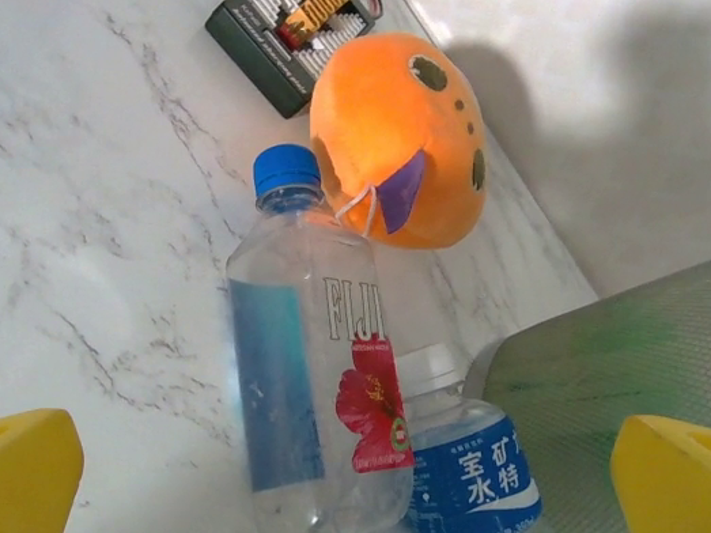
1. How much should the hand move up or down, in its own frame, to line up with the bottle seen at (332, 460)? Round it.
down by 0.07 meters
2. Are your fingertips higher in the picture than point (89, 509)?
yes
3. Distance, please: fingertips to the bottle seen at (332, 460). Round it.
0.09 meters
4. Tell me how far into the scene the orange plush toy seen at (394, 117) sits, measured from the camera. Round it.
0.24 meters
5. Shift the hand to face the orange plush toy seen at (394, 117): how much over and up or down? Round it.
right by 0.02 meters and up by 0.02 meters
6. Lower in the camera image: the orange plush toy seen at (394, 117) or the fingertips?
the fingertips
